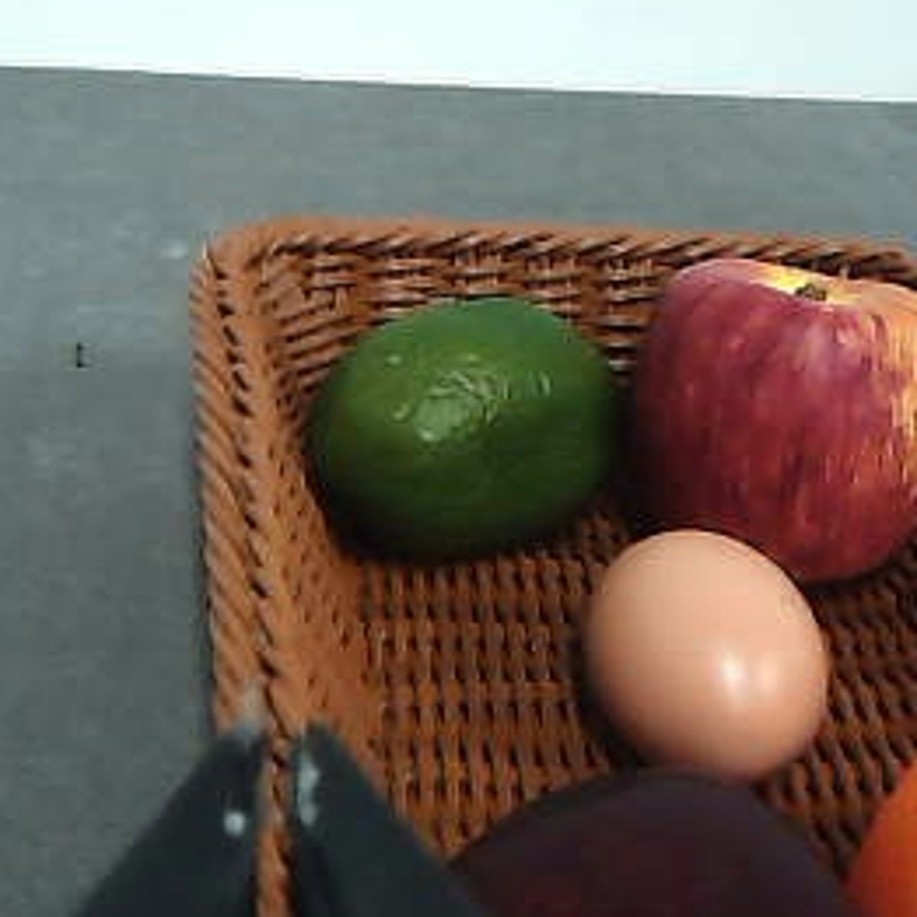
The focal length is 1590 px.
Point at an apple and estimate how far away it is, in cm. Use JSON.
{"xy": [792, 390], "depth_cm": 33.8}
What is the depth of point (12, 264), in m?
0.537
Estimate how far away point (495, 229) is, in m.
0.418
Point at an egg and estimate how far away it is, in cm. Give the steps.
Pixel: (708, 652)
Endpoints: (585, 624), (828, 679)
Apparent span = √((828 − 585)² + (679 − 624)²) = 249 px
Actual span ≈ 4.6 cm
Distance = focal length × actual span ÷ apparent span = 1590 × 4.6 ÷ 249 = 29.4 cm
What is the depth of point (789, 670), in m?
0.290
